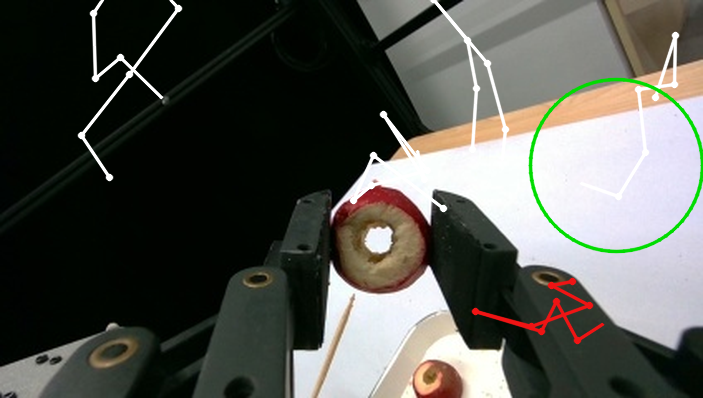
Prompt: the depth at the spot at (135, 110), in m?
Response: About 1.22 meters from the camera.

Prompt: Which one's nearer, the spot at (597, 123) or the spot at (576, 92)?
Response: The spot at (597, 123) sits closer.

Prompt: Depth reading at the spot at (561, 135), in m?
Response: I'd estimate 0.36 meters.

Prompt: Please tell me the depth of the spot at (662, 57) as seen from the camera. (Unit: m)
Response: I'd say 1.34 meters.

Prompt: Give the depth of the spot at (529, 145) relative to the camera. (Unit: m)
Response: Looks like 0.38 meters.

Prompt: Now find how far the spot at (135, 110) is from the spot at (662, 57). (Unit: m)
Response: My estimate is 1.92 meters.

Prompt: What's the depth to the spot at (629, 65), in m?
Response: 1.38 meters.

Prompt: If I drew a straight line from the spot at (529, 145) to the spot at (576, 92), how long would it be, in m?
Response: Somewhere around 1.46 meters.

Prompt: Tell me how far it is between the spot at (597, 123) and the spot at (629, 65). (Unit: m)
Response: Around 1.42 meters, point to point.

